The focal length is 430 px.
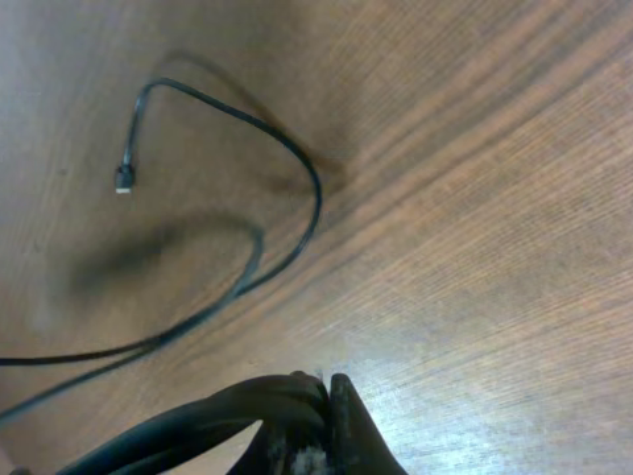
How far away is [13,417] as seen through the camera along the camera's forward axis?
0.663m

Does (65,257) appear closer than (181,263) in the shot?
No

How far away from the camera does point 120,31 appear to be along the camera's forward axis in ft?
0.766

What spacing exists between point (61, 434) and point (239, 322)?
1.486 ft

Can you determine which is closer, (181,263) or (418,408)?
(418,408)

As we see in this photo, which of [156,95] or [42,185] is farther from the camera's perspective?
[42,185]

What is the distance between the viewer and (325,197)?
200 mm

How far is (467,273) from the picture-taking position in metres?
0.176

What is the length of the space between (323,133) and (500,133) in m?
0.074

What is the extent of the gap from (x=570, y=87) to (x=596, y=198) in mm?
38

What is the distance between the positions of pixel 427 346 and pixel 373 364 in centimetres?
3.5

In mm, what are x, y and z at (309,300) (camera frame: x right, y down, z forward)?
(-4, 34, 230)

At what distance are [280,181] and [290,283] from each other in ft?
0.186

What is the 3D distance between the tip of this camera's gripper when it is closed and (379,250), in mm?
108

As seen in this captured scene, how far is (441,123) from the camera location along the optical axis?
0.524 ft

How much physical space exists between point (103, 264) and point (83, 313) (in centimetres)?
8.3

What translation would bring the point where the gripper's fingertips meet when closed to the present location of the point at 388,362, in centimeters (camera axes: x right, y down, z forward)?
(3.5, 2.9, 12.2)

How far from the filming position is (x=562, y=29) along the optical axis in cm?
12.9

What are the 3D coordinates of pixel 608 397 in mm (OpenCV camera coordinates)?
(114, 62, 163)

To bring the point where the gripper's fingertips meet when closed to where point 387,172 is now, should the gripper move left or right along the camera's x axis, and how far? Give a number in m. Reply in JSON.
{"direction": "right", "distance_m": 0.028}

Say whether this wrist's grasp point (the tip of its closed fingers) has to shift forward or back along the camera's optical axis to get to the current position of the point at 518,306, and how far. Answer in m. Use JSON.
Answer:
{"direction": "forward", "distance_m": 0.074}

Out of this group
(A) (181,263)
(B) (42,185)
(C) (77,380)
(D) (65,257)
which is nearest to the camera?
(A) (181,263)

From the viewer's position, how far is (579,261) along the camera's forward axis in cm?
15.1

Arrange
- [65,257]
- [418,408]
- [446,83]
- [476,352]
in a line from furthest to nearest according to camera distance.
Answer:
[65,257] > [418,408] > [476,352] > [446,83]

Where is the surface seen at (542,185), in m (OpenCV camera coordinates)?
(0.080, -0.018, 0.148)

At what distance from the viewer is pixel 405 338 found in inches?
8.09

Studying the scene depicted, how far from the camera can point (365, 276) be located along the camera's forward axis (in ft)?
0.672
